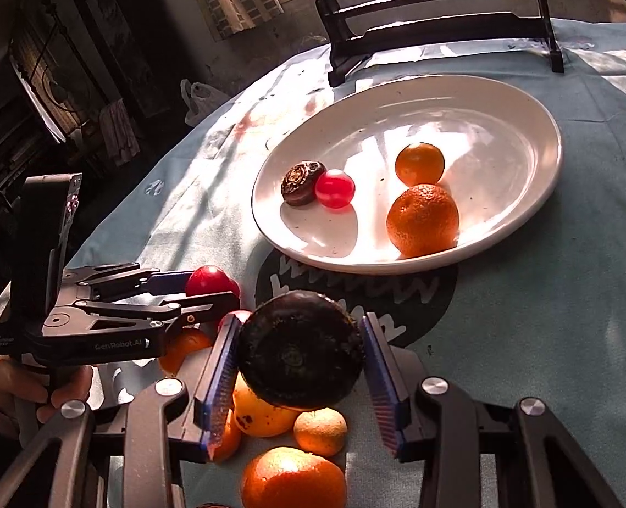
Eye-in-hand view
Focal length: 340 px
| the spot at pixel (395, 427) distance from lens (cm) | 7 |
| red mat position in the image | Not in frame |
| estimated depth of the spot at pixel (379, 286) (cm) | 21 |
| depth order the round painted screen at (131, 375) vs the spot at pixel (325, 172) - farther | Round painted screen not found |
